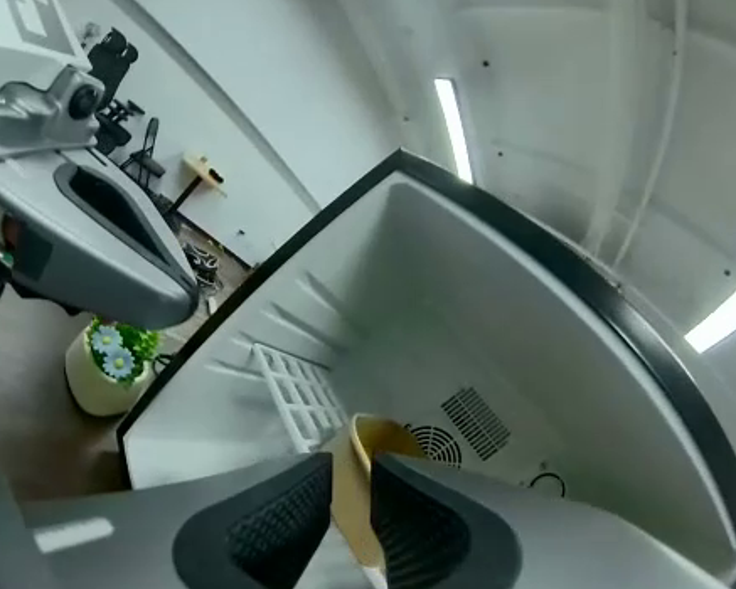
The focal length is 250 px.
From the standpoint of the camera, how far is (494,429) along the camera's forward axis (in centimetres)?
26.6

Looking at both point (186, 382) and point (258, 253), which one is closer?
point (186, 382)

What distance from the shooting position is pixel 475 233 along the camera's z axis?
0.532 ft

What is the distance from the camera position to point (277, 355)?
0.247 meters

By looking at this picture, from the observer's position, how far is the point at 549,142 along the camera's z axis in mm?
2062

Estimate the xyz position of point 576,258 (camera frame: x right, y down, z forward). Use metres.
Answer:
(0.121, -0.024, 0.128)

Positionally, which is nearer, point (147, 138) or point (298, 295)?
point (298, 295)

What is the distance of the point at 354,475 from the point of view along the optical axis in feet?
0.459

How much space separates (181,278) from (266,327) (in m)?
0.123

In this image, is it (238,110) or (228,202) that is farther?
(228,202)

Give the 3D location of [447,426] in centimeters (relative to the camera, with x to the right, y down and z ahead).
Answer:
(10.2, 16.2, 28.5)

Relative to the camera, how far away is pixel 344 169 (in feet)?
11.221

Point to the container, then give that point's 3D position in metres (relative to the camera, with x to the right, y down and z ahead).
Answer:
(359, 465), at (-0.004, 0.109, 0.140)

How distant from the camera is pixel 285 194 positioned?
10.708 feet

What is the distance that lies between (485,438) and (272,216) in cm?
362.8

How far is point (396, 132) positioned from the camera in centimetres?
341.2

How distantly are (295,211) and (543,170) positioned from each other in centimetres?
306.8

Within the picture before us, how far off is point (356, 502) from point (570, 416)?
0.654 feet
